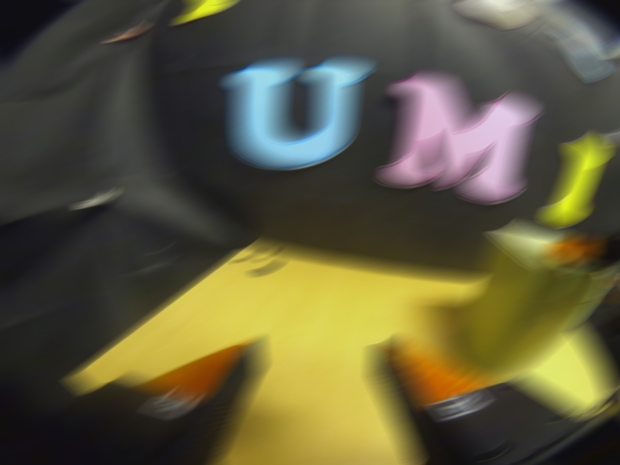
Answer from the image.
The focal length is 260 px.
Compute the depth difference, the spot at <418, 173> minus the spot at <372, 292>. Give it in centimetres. -9.3 centimetres
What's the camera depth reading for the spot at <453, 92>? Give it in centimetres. 44.4 centimetres
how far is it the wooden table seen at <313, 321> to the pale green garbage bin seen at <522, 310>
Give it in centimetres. 43.5 centimetres
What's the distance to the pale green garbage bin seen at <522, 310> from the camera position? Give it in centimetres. 24.4 centimetres
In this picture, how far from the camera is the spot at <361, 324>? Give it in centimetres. 54.0 centimetres
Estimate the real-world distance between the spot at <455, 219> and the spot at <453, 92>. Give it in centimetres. 38.3 centimetres
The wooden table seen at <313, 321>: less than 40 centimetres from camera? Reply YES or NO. NO
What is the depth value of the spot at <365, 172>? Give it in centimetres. 62.0 centimetres
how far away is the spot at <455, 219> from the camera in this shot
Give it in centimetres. 60.9 centimetres
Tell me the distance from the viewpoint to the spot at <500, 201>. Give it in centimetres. 53.6 centimetres
